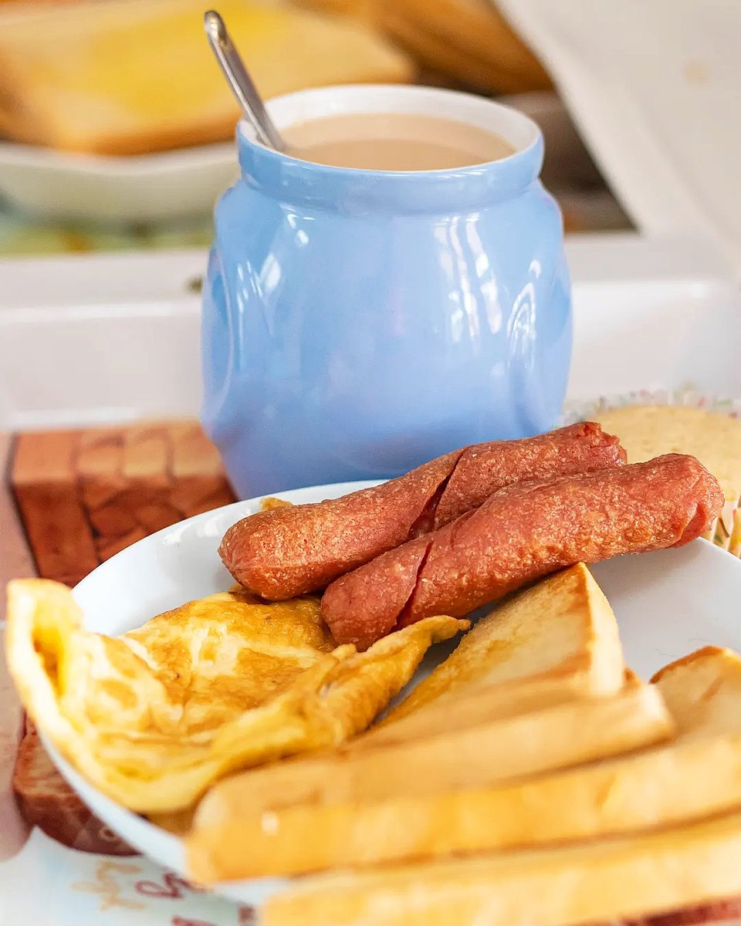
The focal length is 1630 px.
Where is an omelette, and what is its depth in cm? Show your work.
Pixel: (195, 686)
Endpoints: (21, 694), (466, 626)
Size in pixels = sqrt((466 - 21)^2 + (694 - 626)^2) = 450 px
Physical size ≈ 9.7 cm
Depth = focal length * physical size / size in pixels = 1630 * 9.7 / 450 = 35.1 cm
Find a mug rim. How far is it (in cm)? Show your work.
Pixel: (392, 184)
Endpoints: (239, 159), (542, 157)
Size in pixels = sqrt((542 - 239)^2 + (159 - 157)^2) = 303 px
Physical size ≈ 7.6 cm
Depth = focal length * physical size / size in pixels = 1630 * 7.6 / 303 = 40.9 cm
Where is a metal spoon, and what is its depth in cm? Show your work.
Pixel: (240, 82)
Endpoints: (204, 13), (277, 150)
Size in pixels = sqrt((277 - 204)^2 + (150 - 13)^2) = 155 px
Physical size ≈ 4.1 cm
Depth = focal length * physical size / size in pixels = 1630 * 4.1 / 155 = 43.1 cm
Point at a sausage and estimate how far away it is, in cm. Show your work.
Pixel: (397, 510)
Endpoints: (230, 571), (610, 435)
Size in pixels = sqrt((610 - 230)^2 + (571 - 435)^2) = 404 px
Physical size ≈ 9.9 cm
Depth = focal length * physical size / size in pixels = 1630 * 9.9 / 404 = 39.9 cm
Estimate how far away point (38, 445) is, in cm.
50.6
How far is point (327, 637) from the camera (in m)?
0.39
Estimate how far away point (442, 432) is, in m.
0.43
